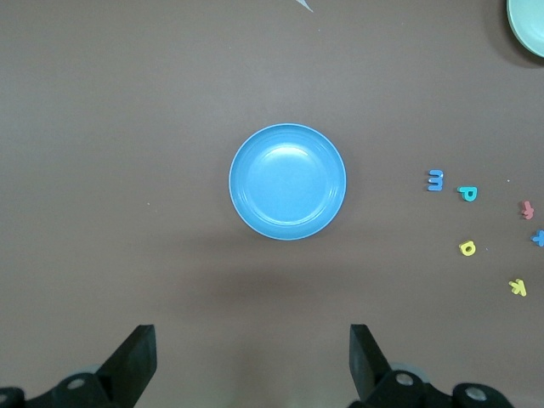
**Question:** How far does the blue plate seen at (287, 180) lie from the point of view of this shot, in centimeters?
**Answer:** 57.2 cm.

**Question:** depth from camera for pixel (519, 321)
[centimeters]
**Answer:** 61.8 cm.

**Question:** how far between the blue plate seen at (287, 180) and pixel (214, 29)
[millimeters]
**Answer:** 277 mm.

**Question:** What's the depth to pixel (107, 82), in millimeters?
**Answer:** 553 mm.

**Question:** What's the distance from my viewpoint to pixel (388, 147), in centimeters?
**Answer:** 56.9 cm.

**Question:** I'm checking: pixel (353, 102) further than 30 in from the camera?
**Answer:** No.

